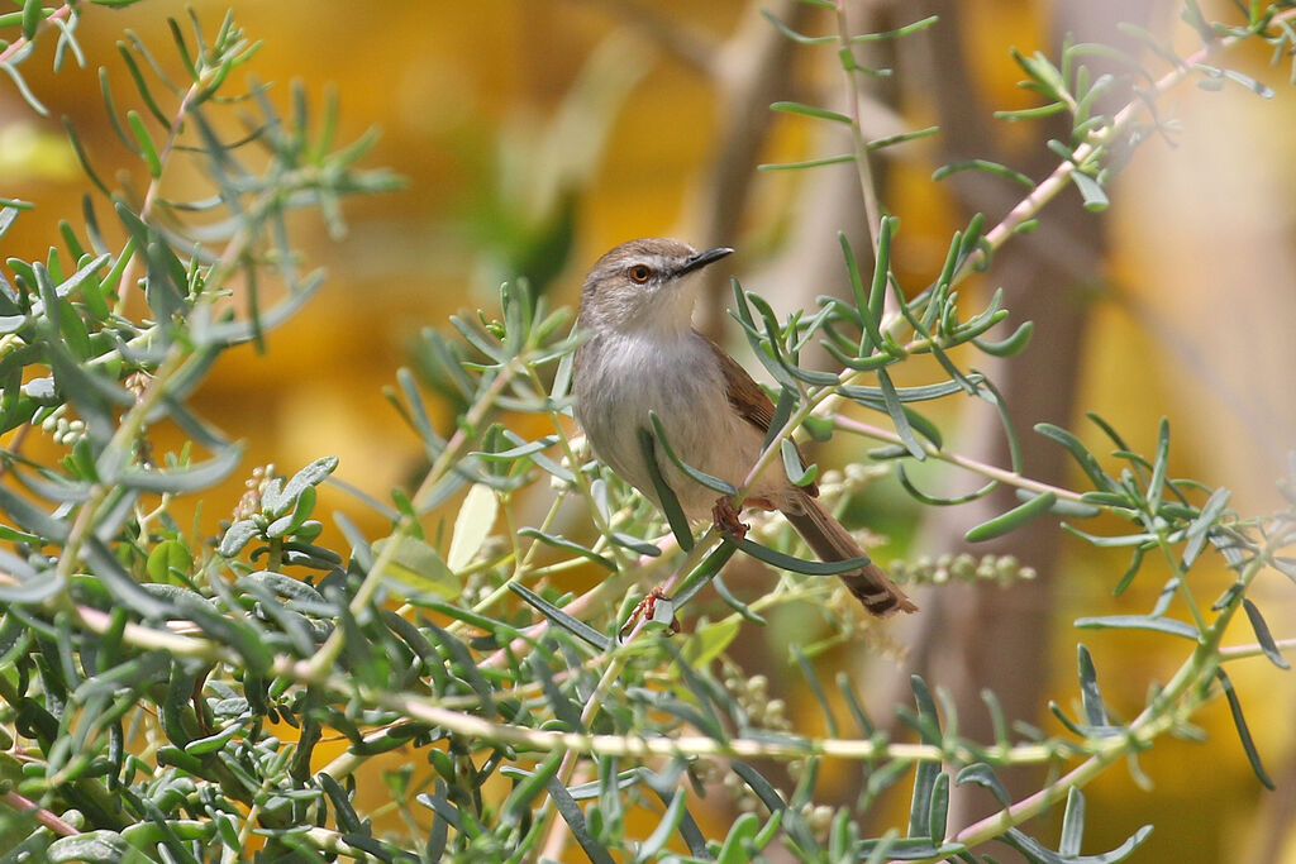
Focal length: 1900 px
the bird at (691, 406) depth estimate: 33.6 centimeters
